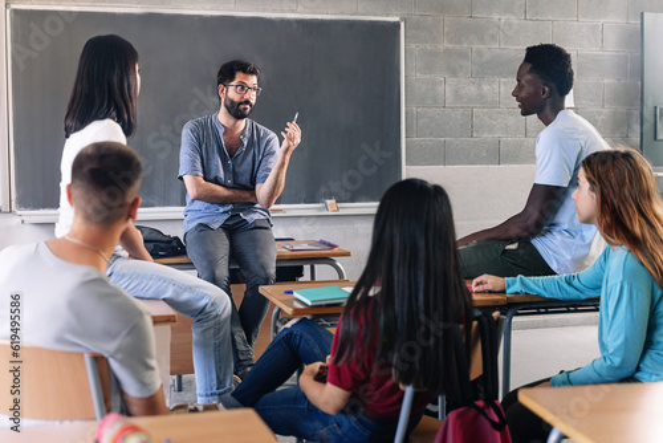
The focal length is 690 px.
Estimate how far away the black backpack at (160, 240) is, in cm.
335.8
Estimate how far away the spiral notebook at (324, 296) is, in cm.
229.7
